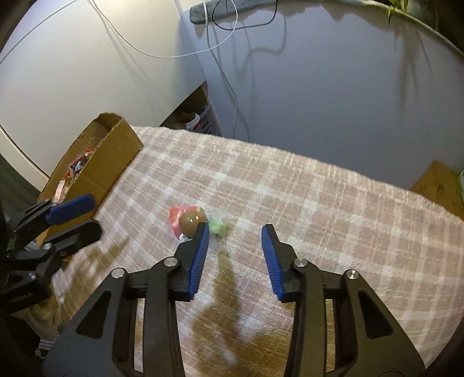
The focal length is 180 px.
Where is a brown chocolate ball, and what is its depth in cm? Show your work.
Pixel: (189, 220)
Endpoints: (181, 231), (201, 211)
Size in pixels = √((201 − 181)² + (231 − 211)²) = 28 px
Actual size ≈ 2.6 cm
Depth = focal length × actual size / size in pixels = 180 × 2.6 / 28 = 16.7 cm
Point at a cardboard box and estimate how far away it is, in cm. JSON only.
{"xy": [116, 144], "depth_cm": 21.6}
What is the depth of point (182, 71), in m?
0.522
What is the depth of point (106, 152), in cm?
20.5
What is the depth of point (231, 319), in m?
0.114
